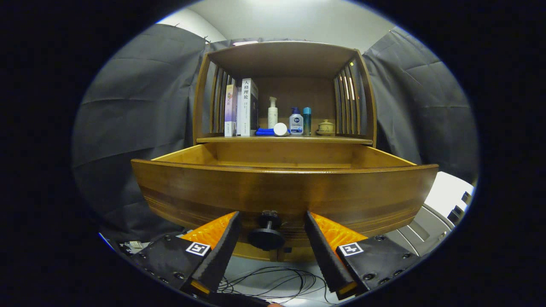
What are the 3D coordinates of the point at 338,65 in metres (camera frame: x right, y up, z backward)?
(0.275, 0.482, -0.439)

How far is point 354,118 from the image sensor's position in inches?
18.13

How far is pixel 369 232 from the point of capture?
5.87 inches

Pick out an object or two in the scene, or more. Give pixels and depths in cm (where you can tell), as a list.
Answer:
- dark round knob (266, 234): 11.4 cm
- cabinet (366, 106)
- small lidded pot (326, 127): 58.3 cm
- countertop (345, 139): 34.9 cm
- drawer (283, 192): 13.9 cm
- white round jar (280, 128): 36.9 cm

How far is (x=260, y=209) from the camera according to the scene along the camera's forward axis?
14.7 cm

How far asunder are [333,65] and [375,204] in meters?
0.644

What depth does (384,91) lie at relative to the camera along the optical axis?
871 mm

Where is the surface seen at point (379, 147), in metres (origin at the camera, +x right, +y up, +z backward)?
(0.846, 0.114, -0.925)

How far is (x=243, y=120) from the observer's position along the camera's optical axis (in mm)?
498

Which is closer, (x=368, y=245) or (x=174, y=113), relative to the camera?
(x=368, y=245)

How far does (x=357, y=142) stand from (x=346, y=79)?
1.180 feet

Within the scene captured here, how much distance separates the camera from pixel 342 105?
543mm

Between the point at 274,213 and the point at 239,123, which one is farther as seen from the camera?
the point at 239,123

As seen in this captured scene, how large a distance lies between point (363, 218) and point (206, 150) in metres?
0.449

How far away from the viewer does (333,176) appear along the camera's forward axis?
13.0cm

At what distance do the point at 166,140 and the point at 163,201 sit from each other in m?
0.804

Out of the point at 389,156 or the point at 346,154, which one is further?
the point at 346,154
